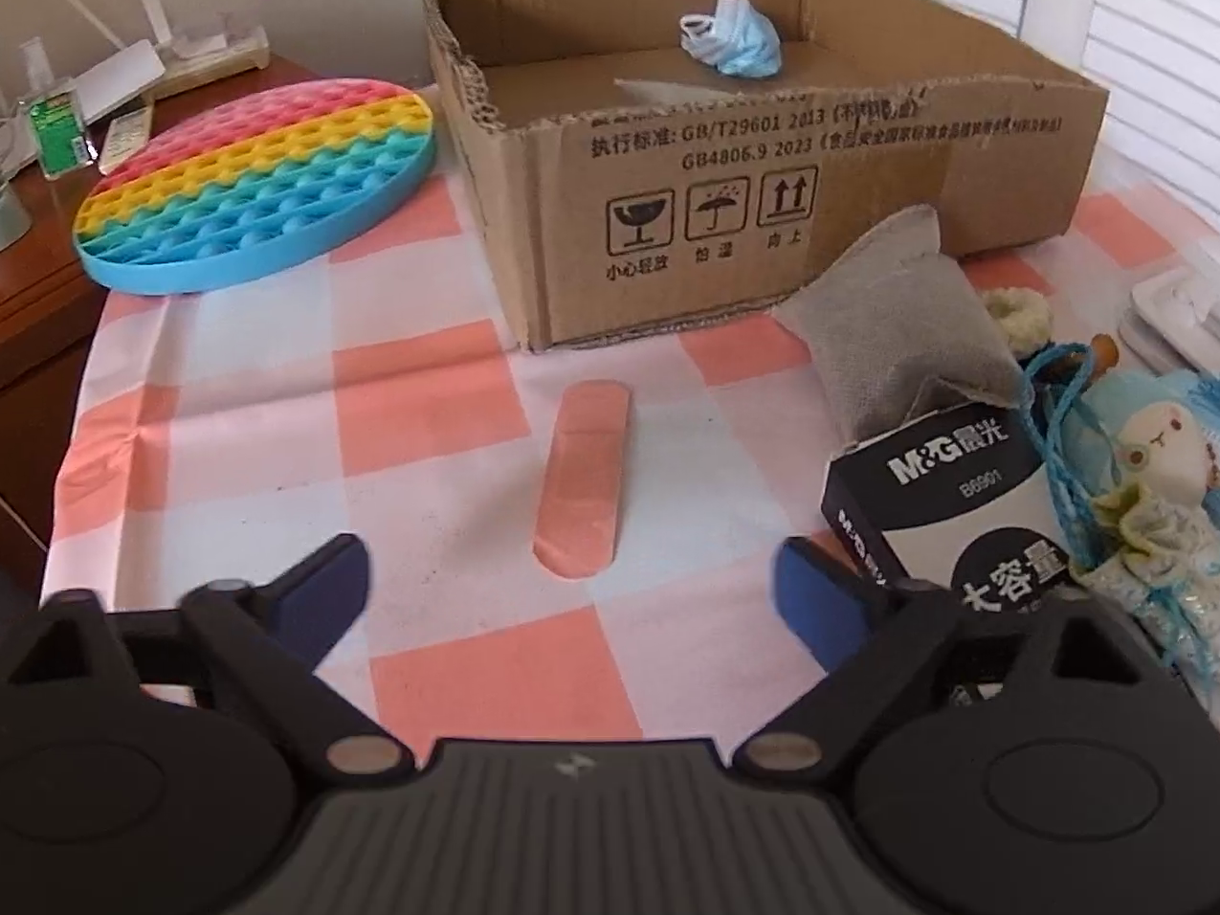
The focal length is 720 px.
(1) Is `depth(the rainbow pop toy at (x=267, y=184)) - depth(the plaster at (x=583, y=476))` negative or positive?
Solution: positive
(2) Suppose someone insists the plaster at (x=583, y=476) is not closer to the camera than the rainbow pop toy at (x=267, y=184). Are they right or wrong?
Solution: wrong
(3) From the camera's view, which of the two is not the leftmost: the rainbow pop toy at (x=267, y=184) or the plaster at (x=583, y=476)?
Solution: the plaster
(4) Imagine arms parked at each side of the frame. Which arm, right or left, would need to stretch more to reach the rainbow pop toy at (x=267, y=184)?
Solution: right
